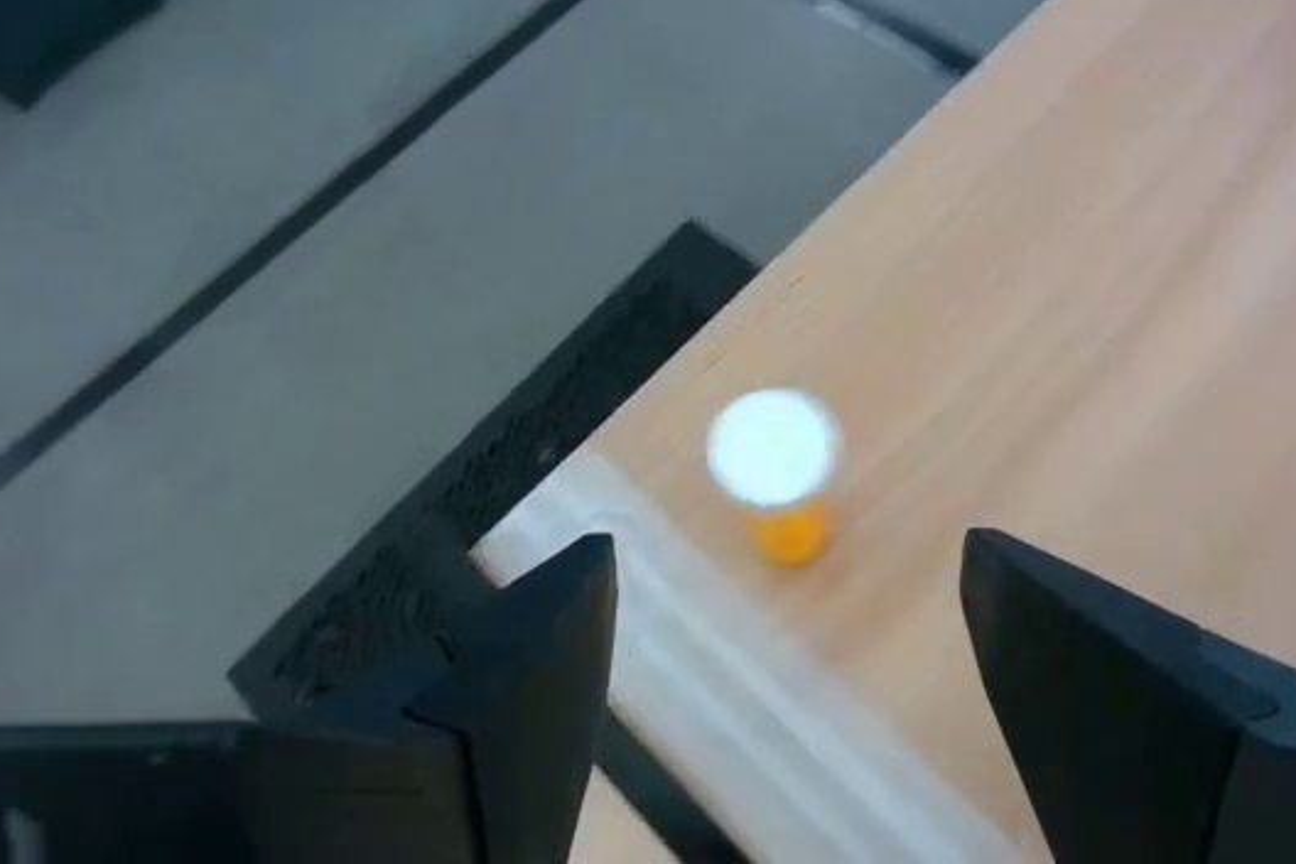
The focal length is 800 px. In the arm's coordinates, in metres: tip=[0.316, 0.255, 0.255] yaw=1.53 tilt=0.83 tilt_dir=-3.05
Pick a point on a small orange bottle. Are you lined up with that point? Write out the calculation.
Small orange bottle: at (774, 443)
Spot straight below the gripper: (816, 694)
Error right in the picture ≈ -0.005 m
Error up in the picture ≈ 0.043 m
Picture right, in the arm's axes = (cos(yaw), sin(yaw)) = (cos(1.53), sin(1.53)) = (0.041, 0.999)
Picture up, in the arm's axes = (-sin(yaw), cos(yaw)) = (-0.999, 0.041)
Move = error right · picture right + error up · picture up = -0.005 · (0.041, 0.999) + 0.043 · (-0.999, 0.041) = (-0.043, -0.003) m
Goal = tip + move = (0.316, 0.255) + (-0.043, -0.003) = (0.273, 0.252) m
Distance to move = √((-0.043)² + (-0.003)²) = 0.043 m
Lined up (within 0.02 m)? 0.043 ≥ 0.02, so no
